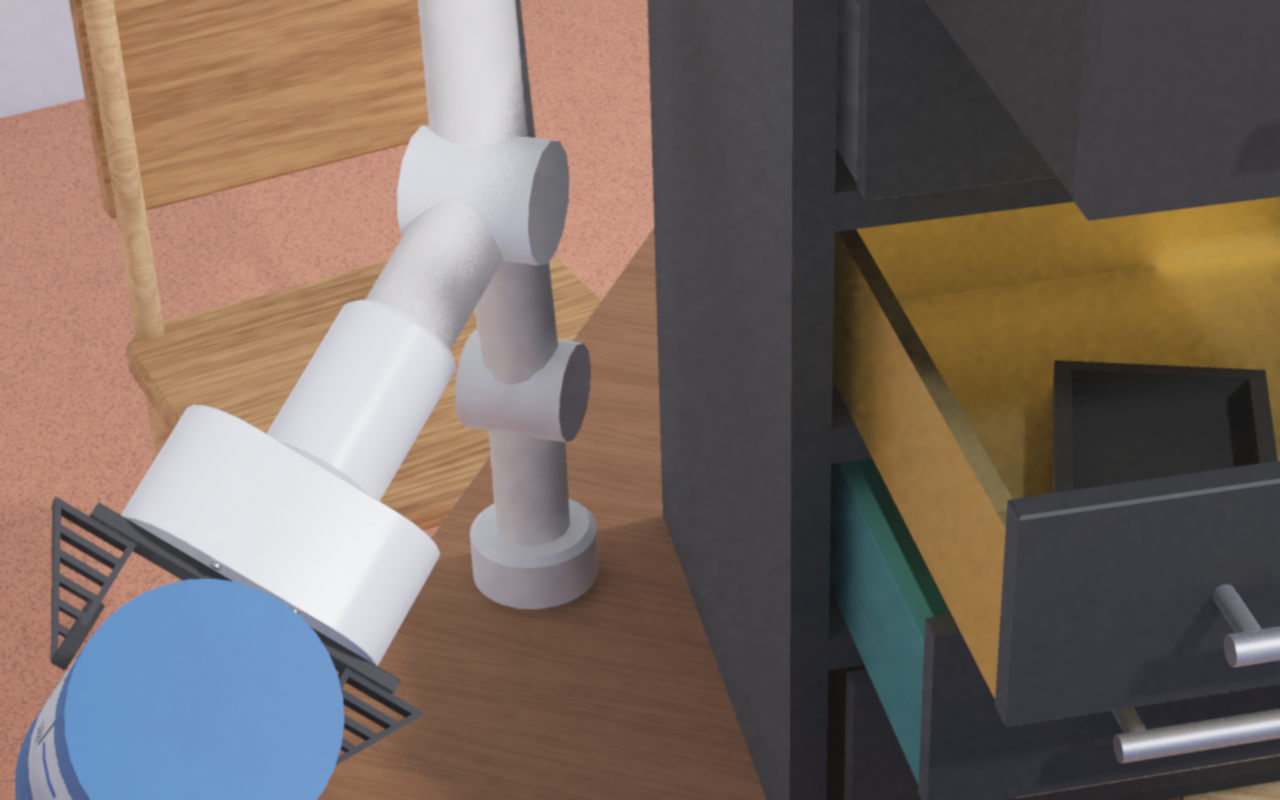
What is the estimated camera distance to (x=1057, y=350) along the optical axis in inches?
42.23

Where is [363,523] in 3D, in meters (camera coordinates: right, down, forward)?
(-0.106, 0.047, 0.947)

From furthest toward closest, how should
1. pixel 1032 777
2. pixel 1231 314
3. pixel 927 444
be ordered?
pixel 1231 314 → pixel 1032 777 → pixel 927 444

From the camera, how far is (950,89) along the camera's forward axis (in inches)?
37.16

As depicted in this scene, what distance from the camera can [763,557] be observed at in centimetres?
112.1

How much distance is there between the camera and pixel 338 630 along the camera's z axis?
3.069ft

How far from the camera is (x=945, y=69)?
93.9cm

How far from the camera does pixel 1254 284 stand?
1.115 metres

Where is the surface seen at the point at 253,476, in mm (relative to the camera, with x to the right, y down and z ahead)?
(-146, 29, 938)

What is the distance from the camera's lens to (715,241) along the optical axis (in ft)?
3.724

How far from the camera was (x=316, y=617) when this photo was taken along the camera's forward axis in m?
0.933

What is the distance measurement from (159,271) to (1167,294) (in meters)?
2.495

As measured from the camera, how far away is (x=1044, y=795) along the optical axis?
1151 millimetres

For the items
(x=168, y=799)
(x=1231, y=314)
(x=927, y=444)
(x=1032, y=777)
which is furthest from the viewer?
(x=1231, y=314)

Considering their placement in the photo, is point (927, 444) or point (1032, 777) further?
point (1032, 777)

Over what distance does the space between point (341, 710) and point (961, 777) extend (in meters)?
0.297

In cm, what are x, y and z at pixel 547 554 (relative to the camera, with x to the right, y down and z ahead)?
(-4.9, 8.2, 131.1)

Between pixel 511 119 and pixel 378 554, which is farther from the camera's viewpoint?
pixel 511 119

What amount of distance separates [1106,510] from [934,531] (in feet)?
0.388

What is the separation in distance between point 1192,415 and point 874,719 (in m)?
0.202

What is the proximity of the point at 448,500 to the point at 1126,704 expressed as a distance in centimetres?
131.9

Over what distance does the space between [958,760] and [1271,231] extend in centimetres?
31.3
